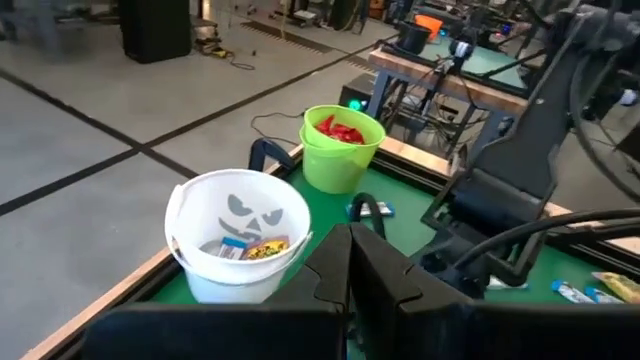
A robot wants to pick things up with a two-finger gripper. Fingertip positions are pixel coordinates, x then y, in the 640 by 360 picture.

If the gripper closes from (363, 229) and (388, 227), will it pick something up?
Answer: Yes

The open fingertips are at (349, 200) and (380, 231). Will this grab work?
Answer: No

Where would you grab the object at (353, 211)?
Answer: [[345, 222], [381, 208]]

